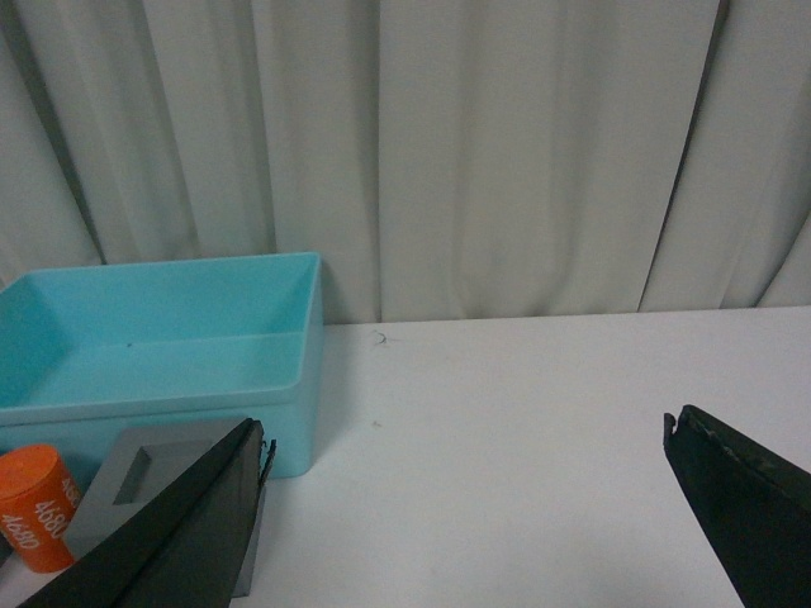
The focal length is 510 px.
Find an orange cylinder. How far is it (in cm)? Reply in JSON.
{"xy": [39, 504], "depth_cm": 32.4}
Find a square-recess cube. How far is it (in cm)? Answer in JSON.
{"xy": [152, 466], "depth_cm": 34.8}
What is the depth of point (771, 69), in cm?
45.4
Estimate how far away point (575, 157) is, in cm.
51.7
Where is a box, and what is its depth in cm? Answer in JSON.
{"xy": [152, 405], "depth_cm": 35.7}
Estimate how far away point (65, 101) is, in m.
0.480
